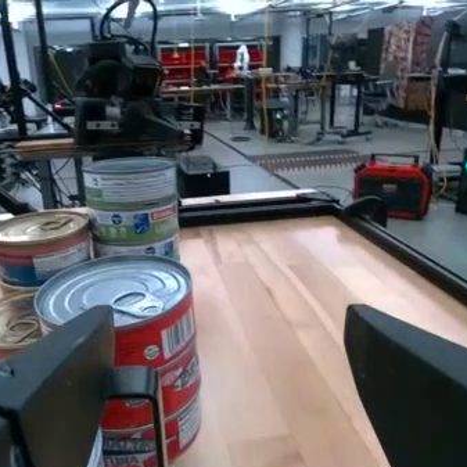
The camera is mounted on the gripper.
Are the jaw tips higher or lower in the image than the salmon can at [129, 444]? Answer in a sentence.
In the image, the jaw tips appear higher than the salmon can at [129, 444].
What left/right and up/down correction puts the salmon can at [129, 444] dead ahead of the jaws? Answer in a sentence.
Translate 0.041 m left and 0.124 m down.
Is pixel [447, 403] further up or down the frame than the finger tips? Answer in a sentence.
Pixel [447, 403] is further down in the frame.
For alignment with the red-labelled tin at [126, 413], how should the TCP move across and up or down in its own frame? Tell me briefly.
About 0.042 m left and 0.104 m down.
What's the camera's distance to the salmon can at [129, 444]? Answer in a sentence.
Its depth is about 0.239 m.
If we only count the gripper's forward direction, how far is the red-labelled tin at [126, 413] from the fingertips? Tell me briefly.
0.093 m more.
